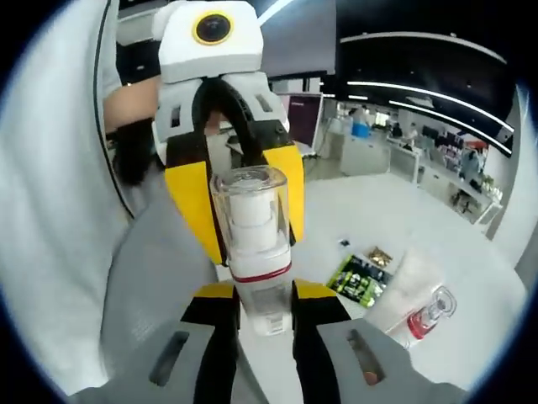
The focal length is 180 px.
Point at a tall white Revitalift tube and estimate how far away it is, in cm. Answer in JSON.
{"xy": [258, 282], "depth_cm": 7.6}
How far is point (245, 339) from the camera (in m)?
0.213
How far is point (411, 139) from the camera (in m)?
3.142
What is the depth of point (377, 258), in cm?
36.2
